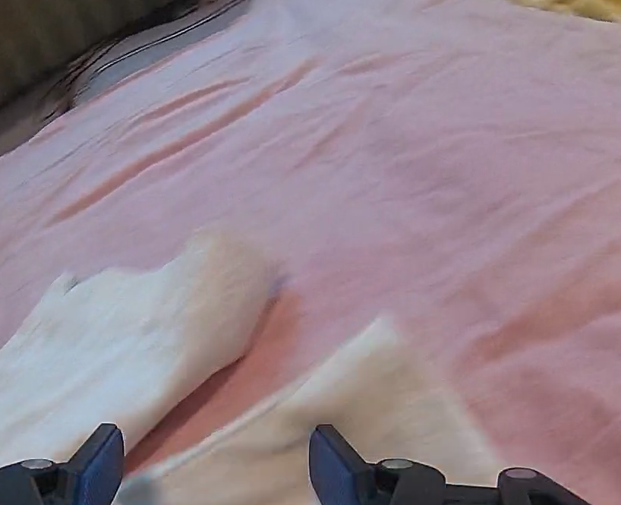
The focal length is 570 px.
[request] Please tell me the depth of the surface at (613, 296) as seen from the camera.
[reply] Depth: 15.9 centimetres.
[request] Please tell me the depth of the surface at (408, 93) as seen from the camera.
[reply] Depth: 31.4 centimetres.
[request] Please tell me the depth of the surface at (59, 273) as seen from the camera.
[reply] Depth: 31.0 centimetres.
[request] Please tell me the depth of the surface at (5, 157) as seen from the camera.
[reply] Depth: 61.0 centimetres.
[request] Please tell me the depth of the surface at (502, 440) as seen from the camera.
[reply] Depth: 13.9 centimetres.
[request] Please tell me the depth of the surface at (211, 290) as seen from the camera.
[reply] Depth: 19.1 centimetres.
